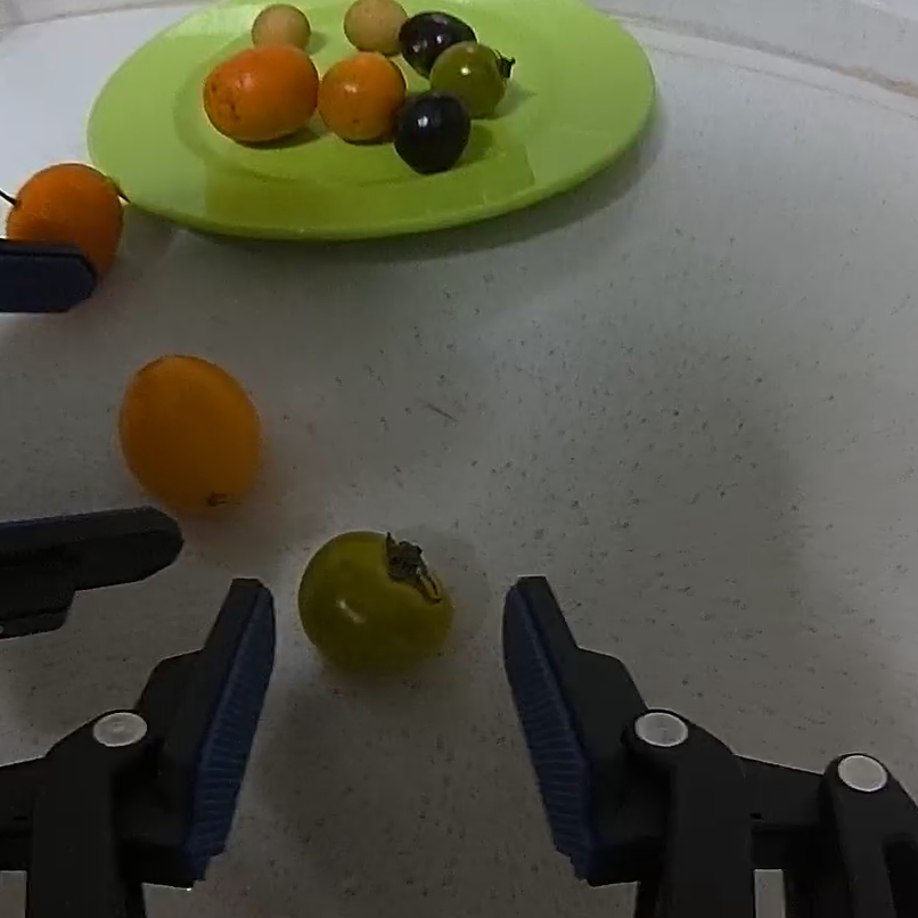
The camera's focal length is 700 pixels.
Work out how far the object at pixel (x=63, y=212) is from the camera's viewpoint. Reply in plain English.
Around 18.7 centimetres.
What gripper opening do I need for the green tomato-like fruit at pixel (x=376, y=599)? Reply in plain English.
That'd be about 2.7 centimetres.
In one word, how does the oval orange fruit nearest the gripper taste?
Unknown
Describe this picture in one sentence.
Black gripper fingers with blue pads are on either side of a small green fruit on a speckled white surface, with more orange fruits nearby and a green plate of small round items behind.
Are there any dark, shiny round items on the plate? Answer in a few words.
Yes, there are.
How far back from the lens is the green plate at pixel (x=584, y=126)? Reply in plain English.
I'd say 21.6 centimetres.
